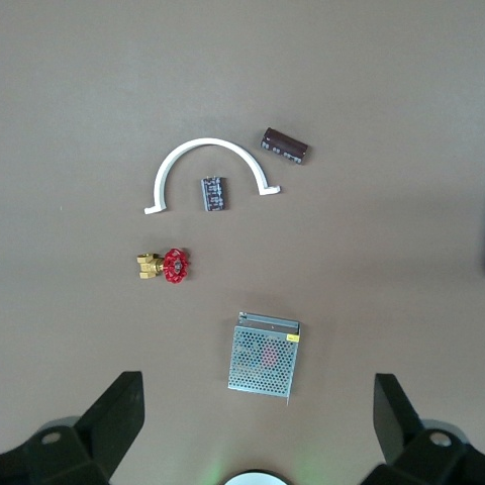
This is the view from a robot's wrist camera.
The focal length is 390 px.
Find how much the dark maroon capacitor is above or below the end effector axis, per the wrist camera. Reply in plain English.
7 inches up in the wrist view.

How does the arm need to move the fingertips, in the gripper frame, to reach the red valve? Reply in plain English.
It needs 6 inches to the left, 0 inches up and 16 inches forward.

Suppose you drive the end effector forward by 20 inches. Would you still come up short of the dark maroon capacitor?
No

